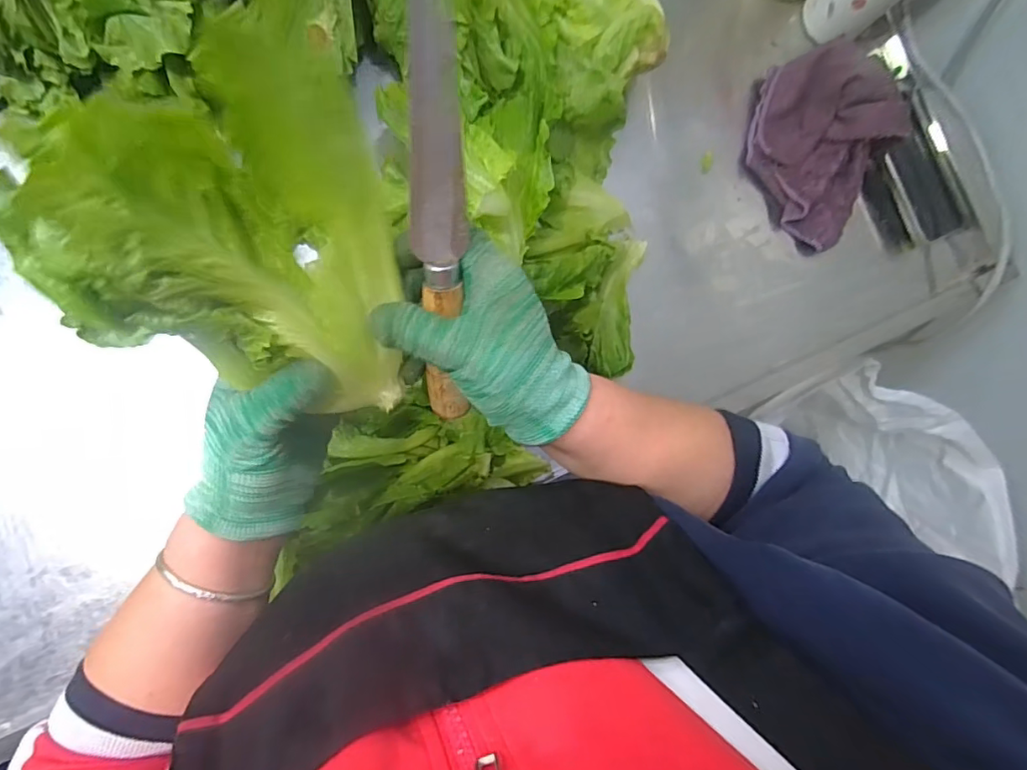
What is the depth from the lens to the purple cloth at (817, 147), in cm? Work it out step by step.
Edge pixels: (879, 60), (771, 222)
Physical size across the view ≈ 19.3 cm
Size in the image = √((879 - 771)² + (222 - 60)²) = 195 px
Focal length ≈ 530 px
Distance from the camera = focal length · physical size / size in the image = 530 · 19.3 / 195 = 52.5 cm
